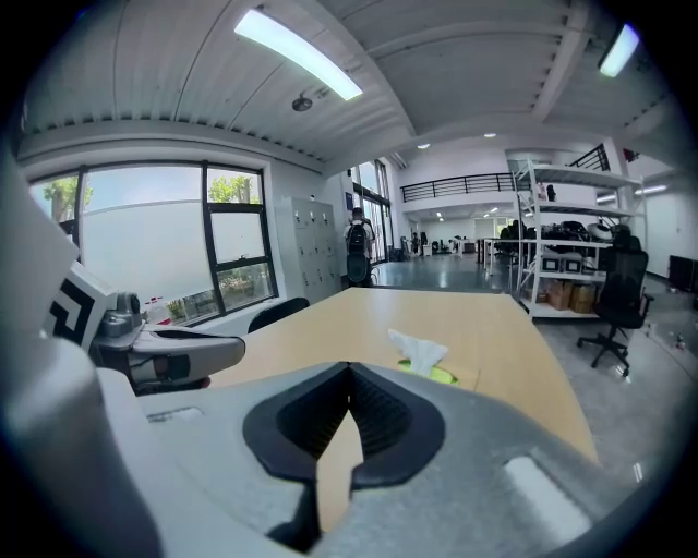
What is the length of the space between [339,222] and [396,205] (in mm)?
2044

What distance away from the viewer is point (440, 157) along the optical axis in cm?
334.9

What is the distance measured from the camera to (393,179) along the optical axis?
4165 millimetres

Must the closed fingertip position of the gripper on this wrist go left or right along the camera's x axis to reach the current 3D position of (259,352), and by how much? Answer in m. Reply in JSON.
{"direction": "left", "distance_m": 0.292}

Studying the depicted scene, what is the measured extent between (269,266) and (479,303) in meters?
2.633

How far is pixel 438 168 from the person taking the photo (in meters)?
3.464

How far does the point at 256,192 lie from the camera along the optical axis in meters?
2.179

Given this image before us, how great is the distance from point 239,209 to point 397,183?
159.45 inches

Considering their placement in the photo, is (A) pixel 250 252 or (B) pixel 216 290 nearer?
(B) pixel 216 290

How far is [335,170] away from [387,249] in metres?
2.757

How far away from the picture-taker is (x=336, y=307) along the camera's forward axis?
2.675 feet

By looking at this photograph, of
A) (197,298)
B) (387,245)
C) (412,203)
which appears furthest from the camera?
(387,245)

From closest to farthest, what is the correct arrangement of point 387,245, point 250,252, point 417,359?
1. point 417,359
2. point 250,252
3. point 387,245

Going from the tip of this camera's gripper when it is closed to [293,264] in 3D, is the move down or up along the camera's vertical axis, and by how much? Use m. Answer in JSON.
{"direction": "up", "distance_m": 0.280}

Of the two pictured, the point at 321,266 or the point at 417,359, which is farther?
the point at 321,266

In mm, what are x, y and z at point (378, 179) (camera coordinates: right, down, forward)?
(840, -3142, 4586)

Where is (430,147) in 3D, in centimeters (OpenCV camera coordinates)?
(206.5, -351.7, 340.5)

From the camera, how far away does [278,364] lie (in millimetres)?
411

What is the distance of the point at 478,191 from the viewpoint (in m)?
3.172

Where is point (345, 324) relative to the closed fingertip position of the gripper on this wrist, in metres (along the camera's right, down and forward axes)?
(-0.018, 0.115, 0.525)

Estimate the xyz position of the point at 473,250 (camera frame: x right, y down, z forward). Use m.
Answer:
(3.499, -0.891, 4.070)

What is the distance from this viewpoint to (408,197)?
4.218 metres

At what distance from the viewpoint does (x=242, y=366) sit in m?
0.396

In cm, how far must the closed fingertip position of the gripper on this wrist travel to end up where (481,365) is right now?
39.8

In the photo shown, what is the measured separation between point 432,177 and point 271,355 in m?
4.942

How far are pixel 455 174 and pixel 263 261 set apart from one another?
4.674 m

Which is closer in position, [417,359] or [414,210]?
[417,359]
